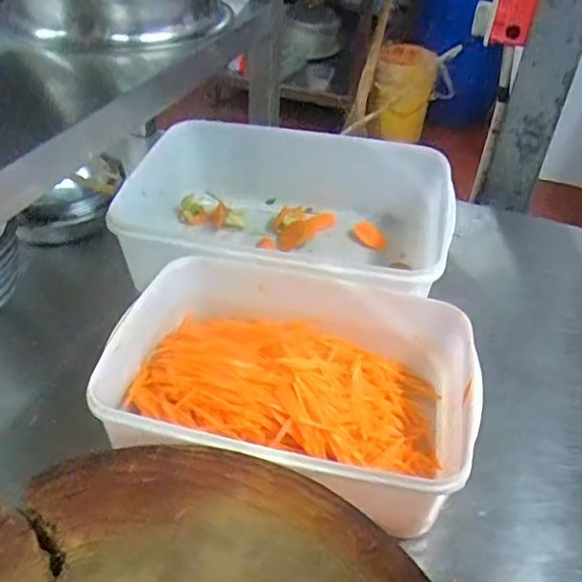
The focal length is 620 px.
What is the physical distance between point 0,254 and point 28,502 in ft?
1.079

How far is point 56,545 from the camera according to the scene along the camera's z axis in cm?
41.2

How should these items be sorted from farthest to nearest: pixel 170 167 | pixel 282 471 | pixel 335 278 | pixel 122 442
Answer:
pixel 170 167
pixel 335 278
pixel 122 442
pixel 282 471

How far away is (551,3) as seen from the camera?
2.925 ft

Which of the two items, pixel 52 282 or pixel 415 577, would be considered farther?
pixel 52 282

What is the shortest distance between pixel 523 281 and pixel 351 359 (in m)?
0.315

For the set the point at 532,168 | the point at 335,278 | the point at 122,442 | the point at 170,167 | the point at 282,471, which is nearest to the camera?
the point at 282,471

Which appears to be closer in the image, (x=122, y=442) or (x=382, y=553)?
(x=382, y=553)

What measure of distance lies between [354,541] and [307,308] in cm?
28.9

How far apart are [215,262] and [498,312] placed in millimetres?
358

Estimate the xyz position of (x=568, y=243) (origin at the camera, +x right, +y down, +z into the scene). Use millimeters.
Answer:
(391, -67, 867)

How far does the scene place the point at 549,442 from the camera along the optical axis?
2.039 feet

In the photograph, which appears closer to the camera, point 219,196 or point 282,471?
point 282,471

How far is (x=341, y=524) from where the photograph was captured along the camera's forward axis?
0.433 meters

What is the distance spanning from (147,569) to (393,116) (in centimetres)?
267.6

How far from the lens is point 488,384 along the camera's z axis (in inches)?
26.38

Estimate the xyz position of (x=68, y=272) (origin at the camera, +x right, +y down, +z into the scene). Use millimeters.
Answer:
(-305, -26, 844)

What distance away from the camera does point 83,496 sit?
43.9 cm

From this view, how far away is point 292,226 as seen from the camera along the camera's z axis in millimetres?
851

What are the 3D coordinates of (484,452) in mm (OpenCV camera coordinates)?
(186, 155, 591)

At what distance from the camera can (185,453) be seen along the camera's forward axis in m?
0.476

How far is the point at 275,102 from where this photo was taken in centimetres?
97.7

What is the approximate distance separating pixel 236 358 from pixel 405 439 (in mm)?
178
